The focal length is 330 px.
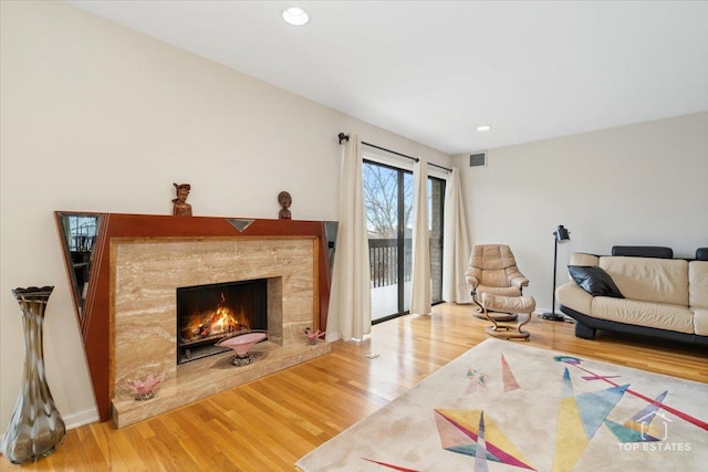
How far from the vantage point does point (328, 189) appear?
11.8 ft

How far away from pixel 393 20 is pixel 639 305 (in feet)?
11.8

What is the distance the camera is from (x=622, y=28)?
7.24 ft

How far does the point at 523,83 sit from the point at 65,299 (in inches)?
152

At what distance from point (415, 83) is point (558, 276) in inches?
139

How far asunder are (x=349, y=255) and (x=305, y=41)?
204cm

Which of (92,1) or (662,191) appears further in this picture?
(662,191)

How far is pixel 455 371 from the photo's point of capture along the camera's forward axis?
109 inches

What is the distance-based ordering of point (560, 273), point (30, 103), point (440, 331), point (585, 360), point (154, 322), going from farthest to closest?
point (560, 273)
point (440, 331)
point (585, 360)
point (154, 322)
point (30, 103)

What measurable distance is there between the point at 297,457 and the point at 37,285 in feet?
5.77

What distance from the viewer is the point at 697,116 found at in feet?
12.4

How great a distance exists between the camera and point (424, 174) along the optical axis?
4746mm

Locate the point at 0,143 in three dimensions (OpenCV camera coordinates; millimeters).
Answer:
(-1910, -502, 1791)

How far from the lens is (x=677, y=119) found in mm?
3904

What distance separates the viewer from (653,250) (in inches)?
155

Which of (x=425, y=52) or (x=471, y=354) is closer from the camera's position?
(x=425, y=52)

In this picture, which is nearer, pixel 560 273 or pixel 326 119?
pixel 326 119

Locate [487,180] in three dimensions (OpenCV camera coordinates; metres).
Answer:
(2.18, -0.90, 5.41)

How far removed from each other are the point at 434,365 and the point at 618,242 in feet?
10.6

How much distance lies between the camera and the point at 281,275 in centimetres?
310

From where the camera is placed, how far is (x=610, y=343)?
11.7ft

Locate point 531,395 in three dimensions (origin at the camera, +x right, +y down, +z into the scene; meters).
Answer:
(1.28, 1.15, 2.39)

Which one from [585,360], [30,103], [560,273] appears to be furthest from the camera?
[560,273]
